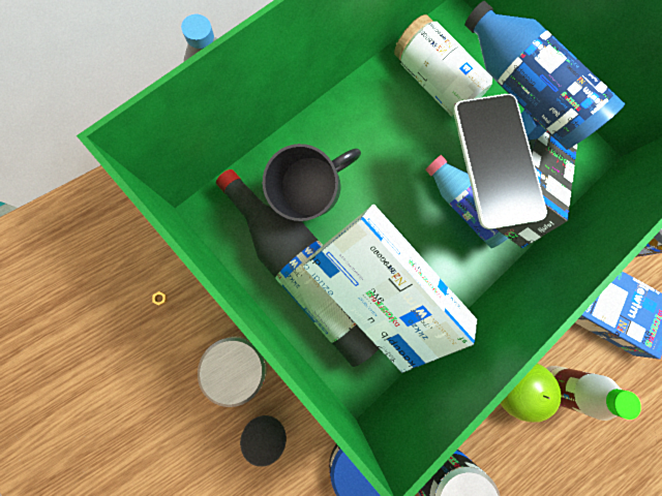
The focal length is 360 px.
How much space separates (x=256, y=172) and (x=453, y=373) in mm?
378

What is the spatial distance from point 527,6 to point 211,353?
0.674 m

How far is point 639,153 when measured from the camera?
53.6 cm

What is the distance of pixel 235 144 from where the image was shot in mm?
497

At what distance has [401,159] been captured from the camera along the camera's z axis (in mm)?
560

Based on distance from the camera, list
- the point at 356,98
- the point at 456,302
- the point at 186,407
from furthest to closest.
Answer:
the point at 356,98 > the point at 186,407 > the point at 456,302

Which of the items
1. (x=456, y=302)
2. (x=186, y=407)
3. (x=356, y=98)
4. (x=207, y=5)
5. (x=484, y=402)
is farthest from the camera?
(x=207, y=5)

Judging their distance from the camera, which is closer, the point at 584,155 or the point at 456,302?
the point at 456,302

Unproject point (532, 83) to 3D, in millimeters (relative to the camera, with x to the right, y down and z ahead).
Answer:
(220, -181, 398)

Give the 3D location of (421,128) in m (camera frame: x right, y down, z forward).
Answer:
(0.143, -0.188, 0.572)

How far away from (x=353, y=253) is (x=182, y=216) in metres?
0.283

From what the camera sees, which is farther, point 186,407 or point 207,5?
point 207,5

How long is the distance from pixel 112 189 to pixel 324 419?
1.466ft

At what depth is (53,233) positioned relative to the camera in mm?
505

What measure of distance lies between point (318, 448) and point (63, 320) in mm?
381

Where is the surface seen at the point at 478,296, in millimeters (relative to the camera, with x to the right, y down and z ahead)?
(216, 70, 532)

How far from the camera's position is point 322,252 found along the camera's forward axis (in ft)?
1.266

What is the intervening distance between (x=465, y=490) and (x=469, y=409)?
0.144 meters

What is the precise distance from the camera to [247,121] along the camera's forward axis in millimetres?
473

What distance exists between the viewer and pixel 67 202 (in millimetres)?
514

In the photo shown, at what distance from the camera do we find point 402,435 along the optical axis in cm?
35.7

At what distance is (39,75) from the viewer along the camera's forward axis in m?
0.611
